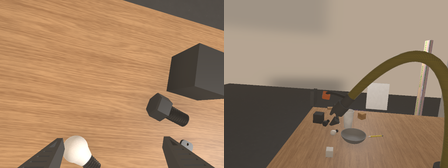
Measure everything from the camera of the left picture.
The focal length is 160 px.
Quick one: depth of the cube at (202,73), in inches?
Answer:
8.0 in
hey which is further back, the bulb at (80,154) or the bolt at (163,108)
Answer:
the bolt
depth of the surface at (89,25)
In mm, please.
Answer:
235 mm
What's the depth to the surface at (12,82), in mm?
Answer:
197 mm
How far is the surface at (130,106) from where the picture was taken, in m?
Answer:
0.233 m
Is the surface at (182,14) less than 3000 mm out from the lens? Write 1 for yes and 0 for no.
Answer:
1
